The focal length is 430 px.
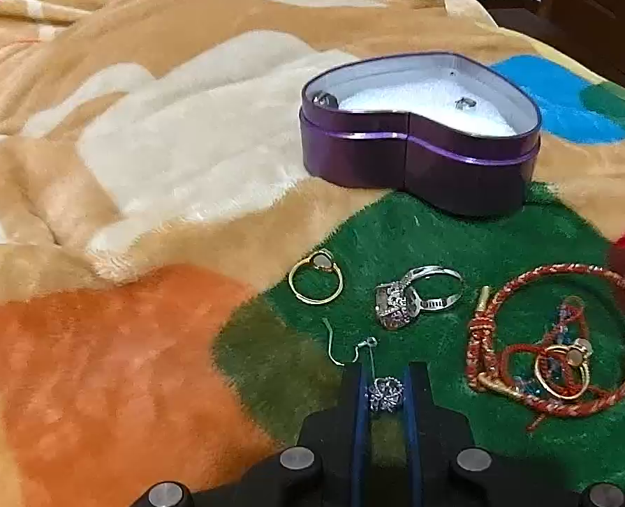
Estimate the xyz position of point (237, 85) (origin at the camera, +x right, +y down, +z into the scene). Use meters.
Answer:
(-0.047, -0.098, 0.238)

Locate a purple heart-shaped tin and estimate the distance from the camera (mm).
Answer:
[422, 154], 152 mm

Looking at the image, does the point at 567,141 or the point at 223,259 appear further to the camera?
the point at 567,141

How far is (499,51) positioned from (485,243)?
18.7 cm

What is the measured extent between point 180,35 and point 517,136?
22.7 centimetres

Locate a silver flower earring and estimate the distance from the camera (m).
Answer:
(384, 394), 0.117 m

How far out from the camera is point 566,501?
2.34 inches

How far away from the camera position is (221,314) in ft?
0.458

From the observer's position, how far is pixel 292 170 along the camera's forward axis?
18.5 centimetres

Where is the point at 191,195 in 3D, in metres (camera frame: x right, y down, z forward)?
(-0.052, -0.025, 0.179)

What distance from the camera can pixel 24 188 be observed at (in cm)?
18.9

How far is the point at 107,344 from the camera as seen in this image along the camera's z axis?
0.403 feet

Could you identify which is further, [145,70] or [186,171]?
[145,70]

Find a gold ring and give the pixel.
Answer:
(315,277)

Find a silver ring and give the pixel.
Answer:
[412, 300]

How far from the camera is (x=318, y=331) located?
13.4cm

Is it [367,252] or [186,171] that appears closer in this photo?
[367,252]

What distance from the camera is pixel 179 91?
0.235 meters

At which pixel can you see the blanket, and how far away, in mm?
[106, 377], 106 mm

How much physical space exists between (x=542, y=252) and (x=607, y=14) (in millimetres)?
1986

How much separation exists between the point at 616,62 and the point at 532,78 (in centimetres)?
181.6

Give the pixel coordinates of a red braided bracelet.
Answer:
[554, 349]

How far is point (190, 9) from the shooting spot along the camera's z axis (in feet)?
0.879
